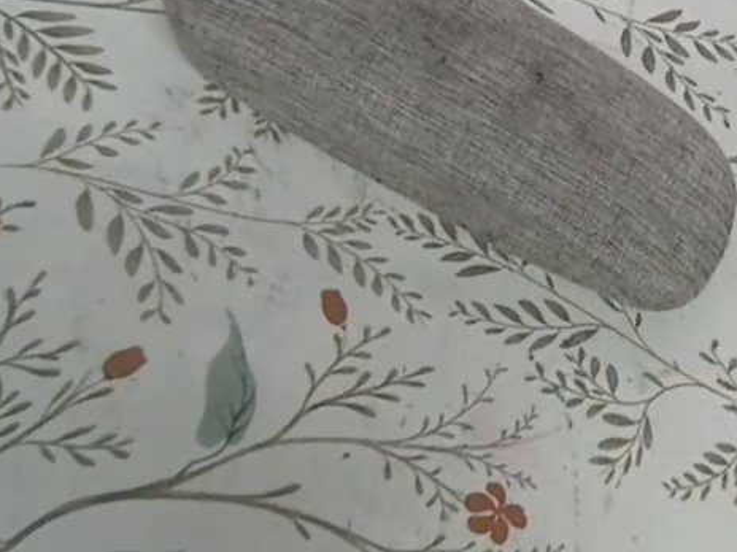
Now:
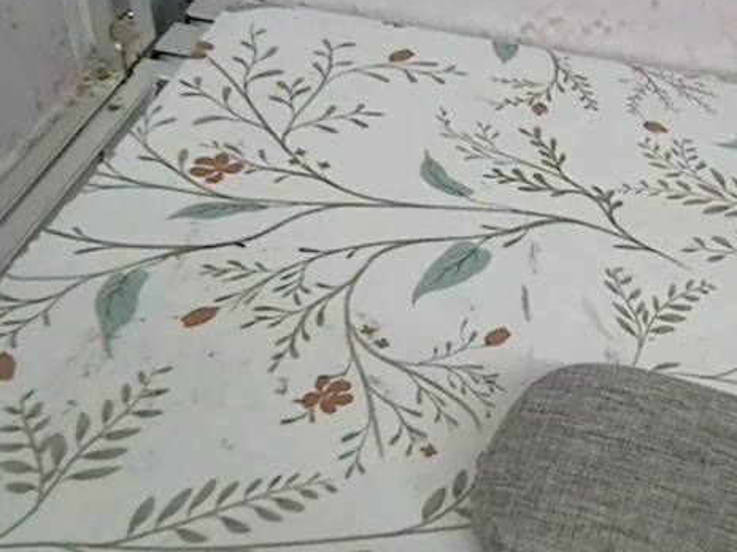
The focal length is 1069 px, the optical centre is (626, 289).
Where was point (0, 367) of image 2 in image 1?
out of view
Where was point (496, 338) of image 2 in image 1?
out of view
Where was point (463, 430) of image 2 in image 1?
out of view
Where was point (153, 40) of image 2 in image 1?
out of view
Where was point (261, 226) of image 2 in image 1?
out of view
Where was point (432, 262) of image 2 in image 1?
out of view
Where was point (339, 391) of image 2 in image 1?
out of view
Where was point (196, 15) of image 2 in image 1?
out of view
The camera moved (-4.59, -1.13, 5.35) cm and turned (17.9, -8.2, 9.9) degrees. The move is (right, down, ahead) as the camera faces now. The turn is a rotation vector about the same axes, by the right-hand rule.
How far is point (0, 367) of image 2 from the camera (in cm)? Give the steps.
In image 1: out of view, so can't triangulate
Depth: about 28.2 cm
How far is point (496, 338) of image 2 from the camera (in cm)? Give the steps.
In image 1: out of view, so can't triangulate
Depth: about 30.7 cm
